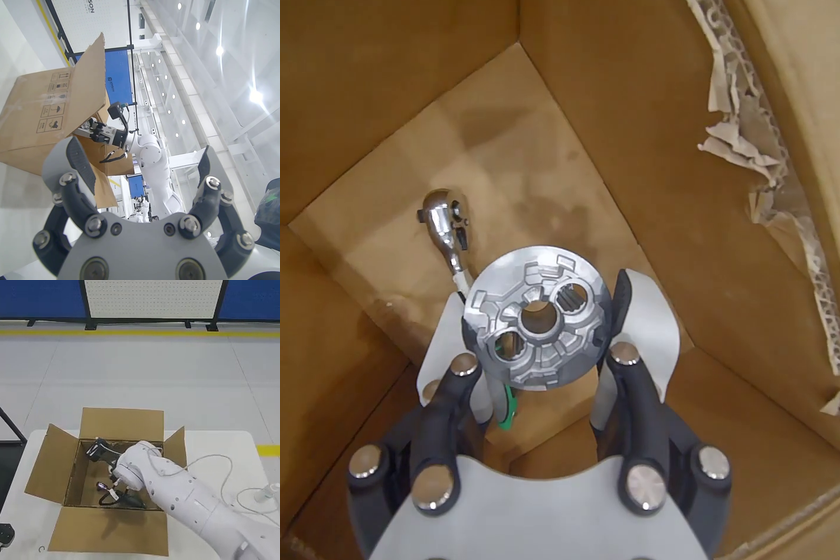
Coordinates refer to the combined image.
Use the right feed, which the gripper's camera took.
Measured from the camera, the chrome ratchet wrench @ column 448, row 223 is 7.4 in away.
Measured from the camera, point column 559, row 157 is 8.6 in away.
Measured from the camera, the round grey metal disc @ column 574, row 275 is 4.3 in away.
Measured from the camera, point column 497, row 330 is 4.2 in away.
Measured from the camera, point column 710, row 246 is 5.9 in away.
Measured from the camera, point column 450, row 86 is 7.5 in away.
